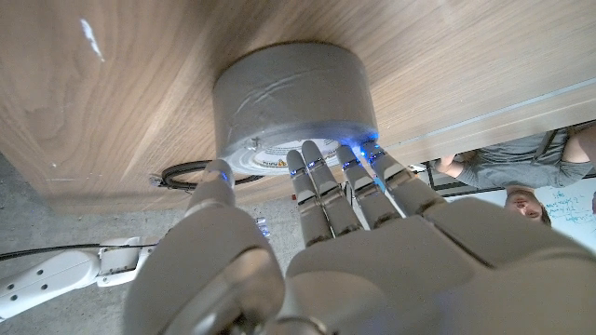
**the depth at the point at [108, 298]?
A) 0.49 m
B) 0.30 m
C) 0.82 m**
C

